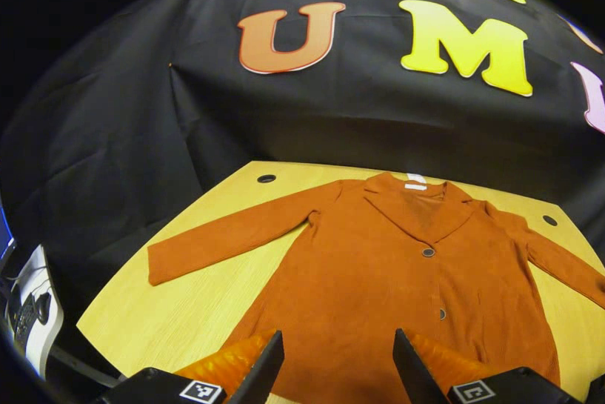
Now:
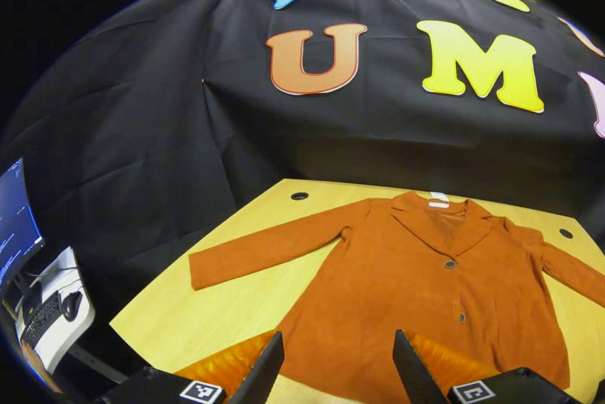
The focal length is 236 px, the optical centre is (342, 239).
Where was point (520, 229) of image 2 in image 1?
[502, 214]
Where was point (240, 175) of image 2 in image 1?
[206, 159]
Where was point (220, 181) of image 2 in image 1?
[185, 166]
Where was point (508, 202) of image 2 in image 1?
[489, 185]
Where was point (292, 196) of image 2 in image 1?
[258, 179]
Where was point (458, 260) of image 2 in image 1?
[437, 248]
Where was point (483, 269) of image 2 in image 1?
[464, 258]
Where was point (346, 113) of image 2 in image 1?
[317, 90]
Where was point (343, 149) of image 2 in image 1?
[313, 129]
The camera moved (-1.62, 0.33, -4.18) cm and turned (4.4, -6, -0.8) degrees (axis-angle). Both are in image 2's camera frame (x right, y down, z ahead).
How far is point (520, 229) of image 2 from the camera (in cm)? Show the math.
Match in image 1: (502, 214)
Lens distortion: too large to triangulate
Depth by eye ~ 47.0 cm
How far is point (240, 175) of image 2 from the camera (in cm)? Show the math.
Match in image 1: (206, 159)
Lens distortion: too large to triangulate
Depth by eye ~ 80.7 cm
